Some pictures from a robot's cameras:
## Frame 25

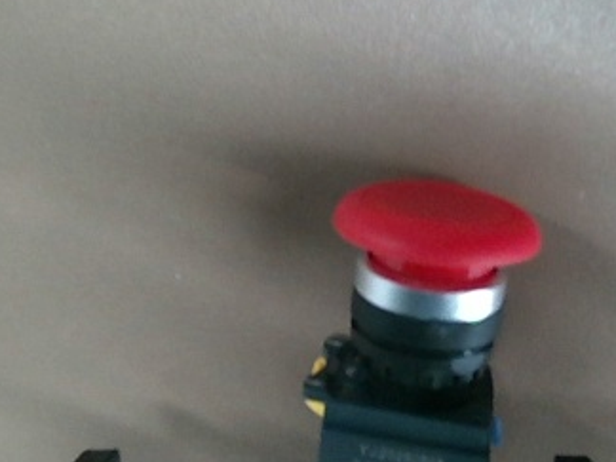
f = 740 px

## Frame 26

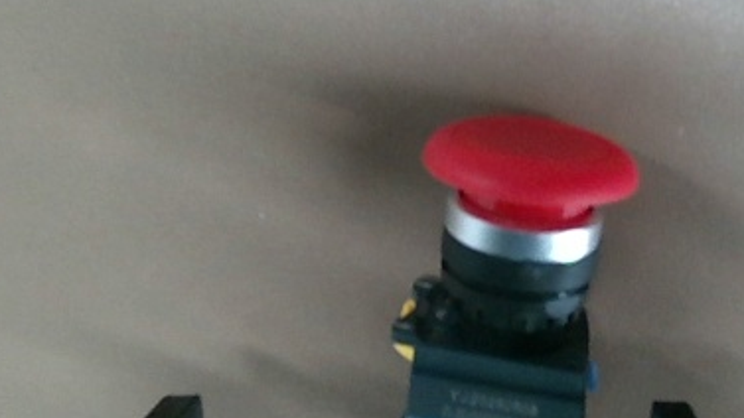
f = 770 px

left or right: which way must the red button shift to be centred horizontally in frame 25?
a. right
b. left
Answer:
b
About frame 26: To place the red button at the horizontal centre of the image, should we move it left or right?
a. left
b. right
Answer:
a
